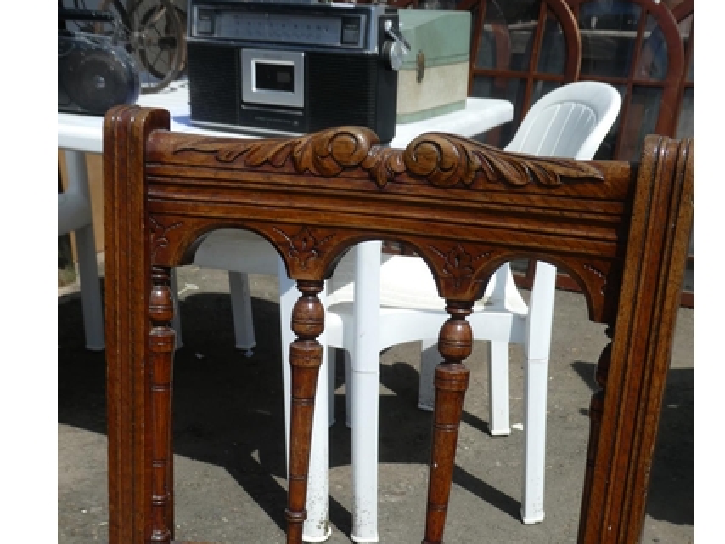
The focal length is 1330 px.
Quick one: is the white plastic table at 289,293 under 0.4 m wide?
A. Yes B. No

B.

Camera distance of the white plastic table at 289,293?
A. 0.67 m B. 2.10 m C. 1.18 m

B.

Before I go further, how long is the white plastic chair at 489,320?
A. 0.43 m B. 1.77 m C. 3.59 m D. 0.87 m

D.

